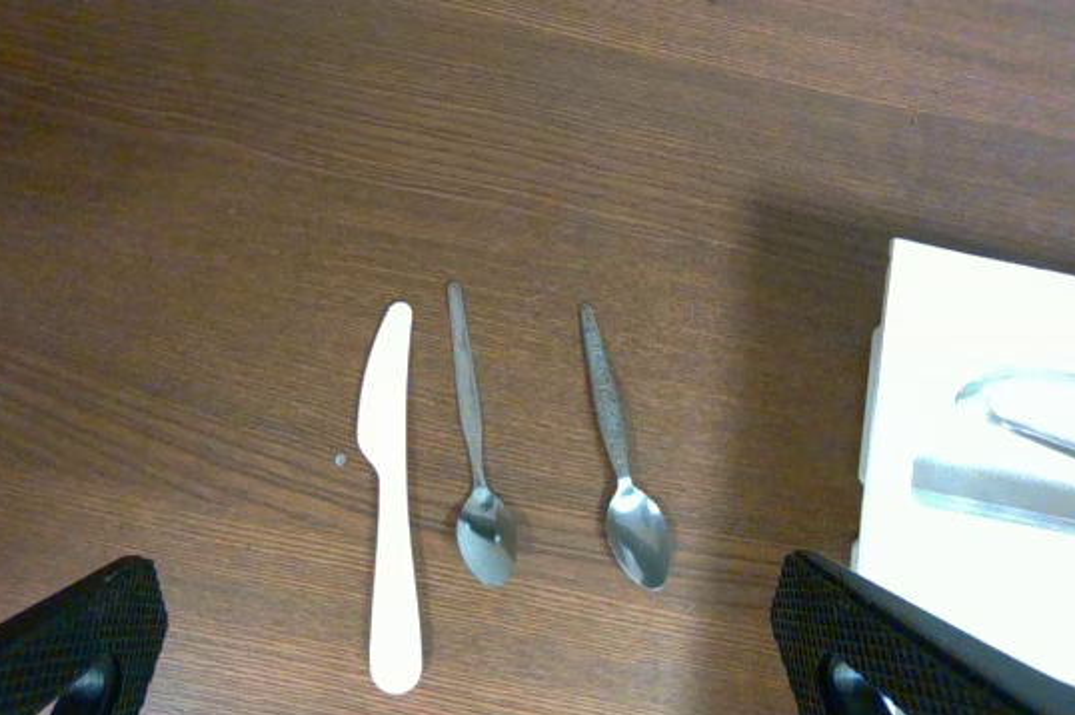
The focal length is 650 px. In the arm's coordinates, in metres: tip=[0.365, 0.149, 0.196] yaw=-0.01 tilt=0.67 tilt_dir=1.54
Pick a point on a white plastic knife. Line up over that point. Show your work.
White plastic knife: pixel (384, 388)
Where the gripper would land: (460, 530)
Offset right in the picture ≈ -0.037 m
Offset up in the picture ≈ 0.065 m
Picture right, in the arm's axes = (cos(yaw), sin(yaw)) = (cos(-0.01), sin(-0.01)) = (1.000, -0.010)
Picture up, in the arm's axes = (-sin(yaw), cos(yaw)) = (0.010, 1.000)
Move = offset right × picture right + offset up × picture up = -0.037 × (1.000, -0.010) + 0.065 × (0.010, 1.000) = (-0.036, 0.065) m
Goal = tip + move = (0.365, 0.149) + (-0.036, 0.065) = (0.329, 0.214) m
Distance to move = √((-0.036)² + 0.065²) = 0.074 m
Lined up before moving (within 0.02 m)? 0.074 ≥ 0.02, so no
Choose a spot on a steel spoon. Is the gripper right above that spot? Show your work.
Steel spoon: pixel (638, 530)
Where the gripper would land: (460, 530)
Offset right in the picture ≈ 0.081 m
Offset up in the picture ≈ 0.001 m
Picture right, in the arm's axes = (cos(yaw), sin(yaw)) = (cos(-0.01), sin(-0.01)) = (1.000, -0.010)
Picture up, in the arm's axes = (-sin(yaw), cos(yaw)) = (0.010, 1.000)
Move = offset right × picture right + offset up × picture up = 0.081 × (1.000, -0.010) + 0.001 × (0.010, 1.000) = (0.081, 0.000) m
Goal = tip + move = (0.365, 0.149) + (0.081, 0.000) = (0.446, 0.149) m
Distance to move = √(0.081² + 0.000²) = 0.081 m
Lined up (within 0.02 m)? 0.081 ≥ 0.02, so no
